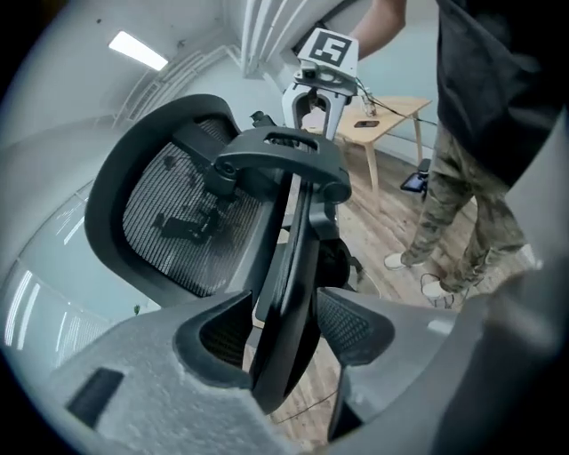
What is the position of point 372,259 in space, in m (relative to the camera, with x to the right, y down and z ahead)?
(0.684, 0.265, 0.929)

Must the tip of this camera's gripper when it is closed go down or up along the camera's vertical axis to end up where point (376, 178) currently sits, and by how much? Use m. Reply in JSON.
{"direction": "up", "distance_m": 0.403}

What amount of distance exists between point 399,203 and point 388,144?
0.979m

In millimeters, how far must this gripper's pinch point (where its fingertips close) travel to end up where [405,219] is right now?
1308

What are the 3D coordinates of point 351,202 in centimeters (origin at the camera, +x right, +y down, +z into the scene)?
(69.7, -25.2, 130.6)

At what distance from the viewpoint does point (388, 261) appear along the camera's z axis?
827 millimetres

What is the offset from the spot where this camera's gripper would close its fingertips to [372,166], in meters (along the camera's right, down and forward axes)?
(0.593, -0.461, 0.666)

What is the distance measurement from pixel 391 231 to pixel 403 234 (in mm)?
98

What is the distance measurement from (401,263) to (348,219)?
0.603 meters

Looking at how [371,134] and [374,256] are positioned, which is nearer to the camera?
[371,134]

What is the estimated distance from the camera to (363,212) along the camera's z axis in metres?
1.174

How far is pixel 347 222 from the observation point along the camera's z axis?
1.216m

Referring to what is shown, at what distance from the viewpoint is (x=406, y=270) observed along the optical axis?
2.449 ft

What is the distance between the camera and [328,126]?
0.181m

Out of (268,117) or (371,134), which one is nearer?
(371,134)

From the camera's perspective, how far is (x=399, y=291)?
710 millimetres

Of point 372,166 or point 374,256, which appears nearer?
point 372,166

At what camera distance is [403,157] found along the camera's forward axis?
3.871ft

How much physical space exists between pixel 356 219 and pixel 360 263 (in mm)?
433

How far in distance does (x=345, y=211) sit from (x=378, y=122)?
0.852 metres

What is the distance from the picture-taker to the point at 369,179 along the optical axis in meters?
1.324

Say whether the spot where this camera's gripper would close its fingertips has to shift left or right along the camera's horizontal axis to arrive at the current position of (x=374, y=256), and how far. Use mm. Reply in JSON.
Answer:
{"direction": "right", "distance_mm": 700}

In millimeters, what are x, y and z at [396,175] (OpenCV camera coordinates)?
(1201, -549, 1154)

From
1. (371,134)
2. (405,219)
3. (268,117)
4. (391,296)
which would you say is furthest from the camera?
(268,117)

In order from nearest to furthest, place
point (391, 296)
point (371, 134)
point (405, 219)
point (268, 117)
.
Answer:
1. point (371, 134)
2. point (391, 296)
3. point (405, 219)
4. point (268, 117)

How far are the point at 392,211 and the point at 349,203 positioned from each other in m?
0.423
